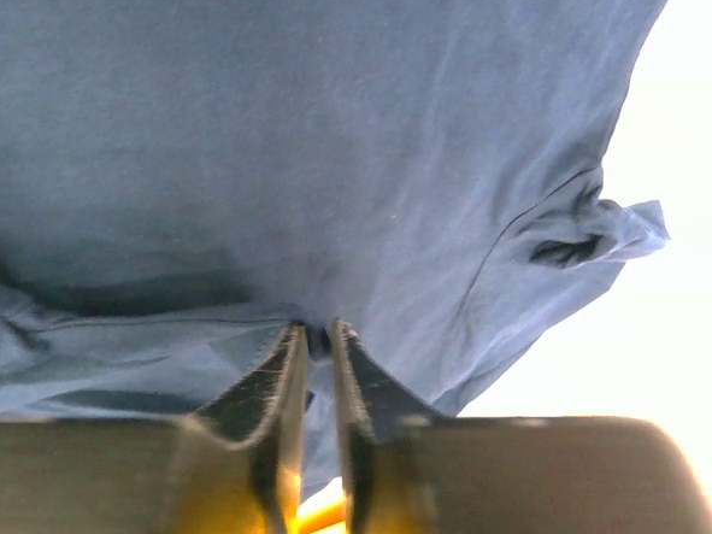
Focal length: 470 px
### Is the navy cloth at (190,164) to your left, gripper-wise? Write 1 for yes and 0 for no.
1

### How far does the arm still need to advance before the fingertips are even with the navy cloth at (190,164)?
To be level with the navy cloth at (190,164), the gripper must still advance 2.1cm.

